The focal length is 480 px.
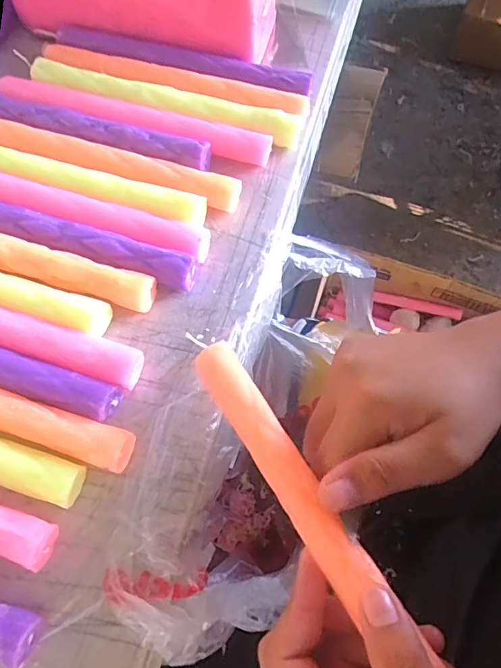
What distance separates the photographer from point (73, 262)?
0.899ft

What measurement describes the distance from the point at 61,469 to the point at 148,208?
161mm

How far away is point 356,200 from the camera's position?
4.052 ft

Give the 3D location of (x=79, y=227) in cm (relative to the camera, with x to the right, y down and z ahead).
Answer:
(-10.3, -6.4, 28.5)

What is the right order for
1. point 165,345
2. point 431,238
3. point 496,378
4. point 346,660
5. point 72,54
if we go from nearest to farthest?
point 346,660 → point 496,378 → point 165,345 → point 72,54 → point 431,238

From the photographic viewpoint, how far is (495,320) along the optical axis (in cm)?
25.4

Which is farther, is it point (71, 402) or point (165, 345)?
point (165, 345)

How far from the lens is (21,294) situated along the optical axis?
0.266 meters

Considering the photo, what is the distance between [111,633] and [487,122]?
5.088ft

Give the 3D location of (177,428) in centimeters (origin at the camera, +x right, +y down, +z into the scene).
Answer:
(-4.0, 5.2, 26.2)

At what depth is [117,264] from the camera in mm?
283

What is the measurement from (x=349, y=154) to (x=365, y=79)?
25.1 cm

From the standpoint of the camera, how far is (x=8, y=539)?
0.218m

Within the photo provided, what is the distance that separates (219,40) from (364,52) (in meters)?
1.340

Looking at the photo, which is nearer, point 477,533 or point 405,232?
point 477,533

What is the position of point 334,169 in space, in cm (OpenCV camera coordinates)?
(19.0, -37.3, 107.3)

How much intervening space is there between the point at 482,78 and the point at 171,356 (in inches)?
62.52

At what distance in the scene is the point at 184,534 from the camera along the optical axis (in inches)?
9.68

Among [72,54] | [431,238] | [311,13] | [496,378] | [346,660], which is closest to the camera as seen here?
[346,660]

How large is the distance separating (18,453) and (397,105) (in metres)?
1.453

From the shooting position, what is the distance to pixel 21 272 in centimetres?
27.8

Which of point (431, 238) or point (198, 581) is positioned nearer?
point (198, 581)

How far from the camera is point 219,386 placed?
237 mm
